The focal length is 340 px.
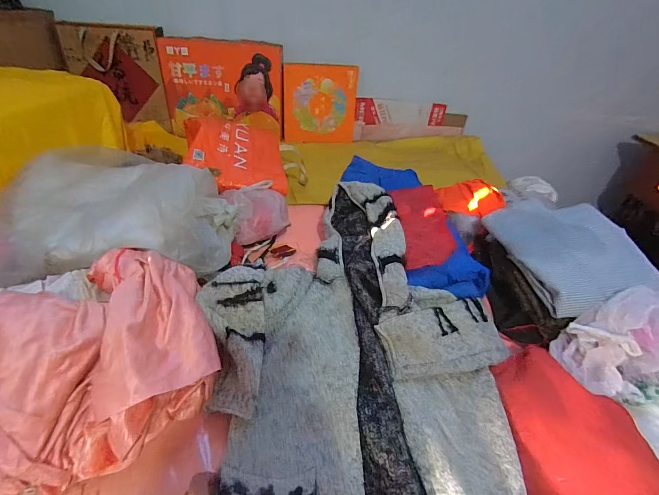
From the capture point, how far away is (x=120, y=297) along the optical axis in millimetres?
481

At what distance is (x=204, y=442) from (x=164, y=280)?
25.3cm

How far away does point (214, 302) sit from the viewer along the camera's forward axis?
1.947 ft

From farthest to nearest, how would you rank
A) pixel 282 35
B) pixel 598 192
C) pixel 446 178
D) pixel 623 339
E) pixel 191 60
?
pixel 598 192 > pixel 282 35 > pixel 446 178 > pixel 191 60 > pixel 623 339

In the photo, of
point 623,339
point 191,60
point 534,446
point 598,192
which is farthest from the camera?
point 598,192

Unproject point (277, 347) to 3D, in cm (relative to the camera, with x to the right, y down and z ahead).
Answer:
(-9.0, 17.3, 57.7)

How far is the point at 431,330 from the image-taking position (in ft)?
1.92

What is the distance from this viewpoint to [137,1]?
1.38 metres

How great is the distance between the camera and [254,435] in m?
0.48

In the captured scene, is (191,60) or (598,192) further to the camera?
(598,192)

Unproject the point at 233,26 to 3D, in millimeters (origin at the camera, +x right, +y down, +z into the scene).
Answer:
(-431, -990, 1528)

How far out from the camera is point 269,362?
0.56 metres

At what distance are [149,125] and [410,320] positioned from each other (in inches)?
49.50

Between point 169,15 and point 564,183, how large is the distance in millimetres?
2128

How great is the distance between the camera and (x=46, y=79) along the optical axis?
0.78 metres

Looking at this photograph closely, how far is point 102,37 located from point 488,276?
1442 millimetres

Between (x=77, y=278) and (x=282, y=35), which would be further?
(x=282, y=35)

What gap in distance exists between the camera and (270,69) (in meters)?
1.29

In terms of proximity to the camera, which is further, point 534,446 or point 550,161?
point 550,161

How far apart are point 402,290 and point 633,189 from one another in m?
1.60

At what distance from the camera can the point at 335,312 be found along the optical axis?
0.65m

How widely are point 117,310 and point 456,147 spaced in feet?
4.41

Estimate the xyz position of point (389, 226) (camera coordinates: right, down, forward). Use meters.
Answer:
(0.134, -0.045, 0.763)
